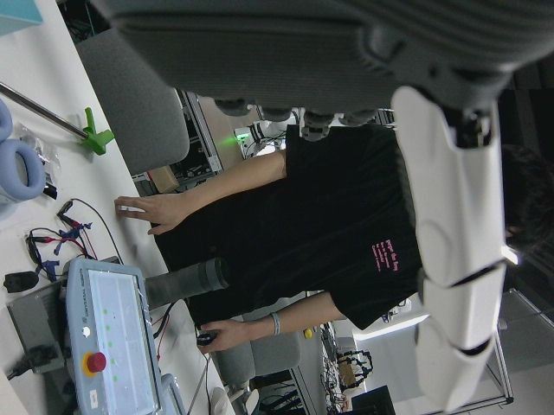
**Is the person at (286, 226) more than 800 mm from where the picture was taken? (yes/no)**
yes

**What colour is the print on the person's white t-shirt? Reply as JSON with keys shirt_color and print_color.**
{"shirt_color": "black, not white", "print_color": "pink"}

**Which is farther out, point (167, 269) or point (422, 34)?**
Point (167, 269) is further.

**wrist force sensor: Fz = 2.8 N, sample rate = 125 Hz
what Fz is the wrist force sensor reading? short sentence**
The wrist force sensor reads an Fz of 2.8 N.

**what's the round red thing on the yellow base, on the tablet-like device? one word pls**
Button

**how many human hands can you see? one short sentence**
Two human hands are visible.

